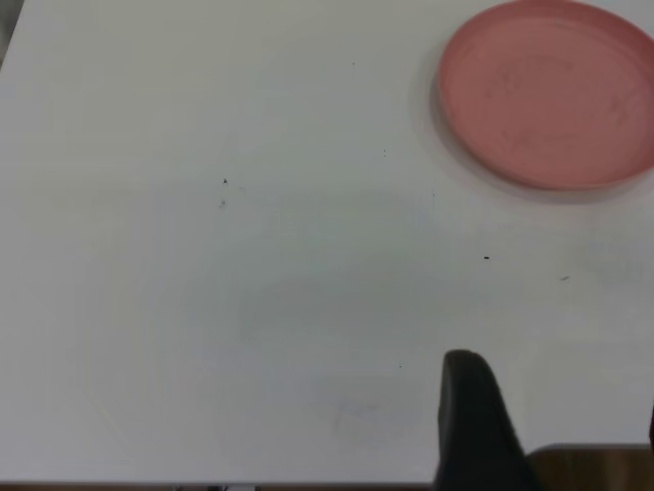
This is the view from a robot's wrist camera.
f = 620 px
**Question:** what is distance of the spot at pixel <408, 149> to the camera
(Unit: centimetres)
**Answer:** Looks like 50.3 centimetres.

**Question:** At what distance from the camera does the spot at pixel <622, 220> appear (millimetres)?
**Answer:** Its depth is about 474 millimetres.

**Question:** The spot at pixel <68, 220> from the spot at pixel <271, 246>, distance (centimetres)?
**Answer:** Roughly 15.4 centimetres.

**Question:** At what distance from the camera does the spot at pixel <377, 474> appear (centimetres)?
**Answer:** Approximately 39.5 centimetres.

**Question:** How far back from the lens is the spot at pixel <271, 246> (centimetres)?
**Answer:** That's 46.3 centimetres.

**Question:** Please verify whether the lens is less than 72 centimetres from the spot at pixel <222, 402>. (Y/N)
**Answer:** Y

